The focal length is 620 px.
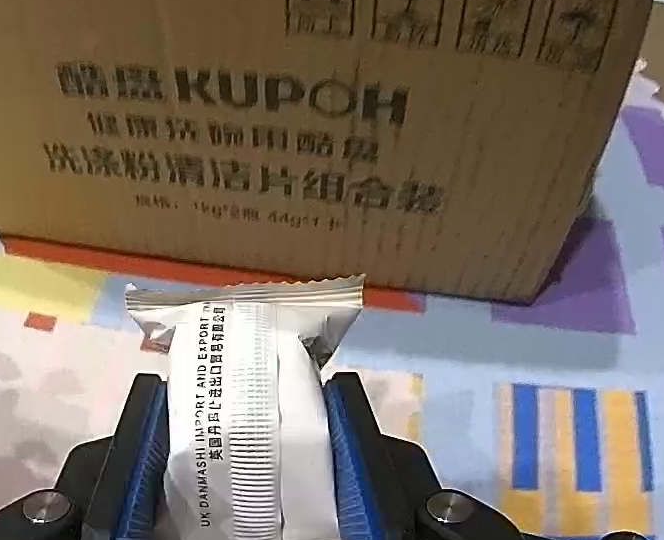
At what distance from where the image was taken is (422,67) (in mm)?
151

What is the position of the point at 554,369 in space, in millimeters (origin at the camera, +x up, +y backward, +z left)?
(-37, -216, -83)

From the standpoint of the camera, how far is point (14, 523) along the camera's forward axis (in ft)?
0.224

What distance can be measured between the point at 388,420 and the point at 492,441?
1.44 inches

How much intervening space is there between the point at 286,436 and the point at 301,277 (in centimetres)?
13.3

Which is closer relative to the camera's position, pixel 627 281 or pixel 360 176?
pixel 360 176

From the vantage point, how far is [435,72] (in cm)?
15.2

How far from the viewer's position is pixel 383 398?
0.208 meters

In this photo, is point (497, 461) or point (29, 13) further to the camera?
point (497, 461)

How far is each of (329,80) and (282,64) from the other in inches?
0.52

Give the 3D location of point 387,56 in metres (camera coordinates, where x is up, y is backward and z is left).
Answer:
(0.053, -0.149, -0.015)

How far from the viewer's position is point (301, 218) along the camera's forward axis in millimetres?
205

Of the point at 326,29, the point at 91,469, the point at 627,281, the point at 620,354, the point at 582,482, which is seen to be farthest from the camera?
the point at 627,281

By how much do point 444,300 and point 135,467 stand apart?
0.166 m

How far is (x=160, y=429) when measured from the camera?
100mm

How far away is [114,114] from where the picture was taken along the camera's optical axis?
0.176m

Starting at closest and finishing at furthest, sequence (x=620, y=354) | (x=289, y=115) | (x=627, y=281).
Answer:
(x=289, y=115)
(x=620, y=354)
(x=627, y=281)

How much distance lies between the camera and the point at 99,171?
0.646 ft

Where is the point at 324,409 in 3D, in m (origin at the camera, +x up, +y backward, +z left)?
(-0.025, -0.108, 0.001)

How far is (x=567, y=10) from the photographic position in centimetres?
13.2

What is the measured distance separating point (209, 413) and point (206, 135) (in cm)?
10.1

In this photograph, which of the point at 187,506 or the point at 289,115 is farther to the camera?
the point at 289,115

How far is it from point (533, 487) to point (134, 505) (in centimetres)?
15.1
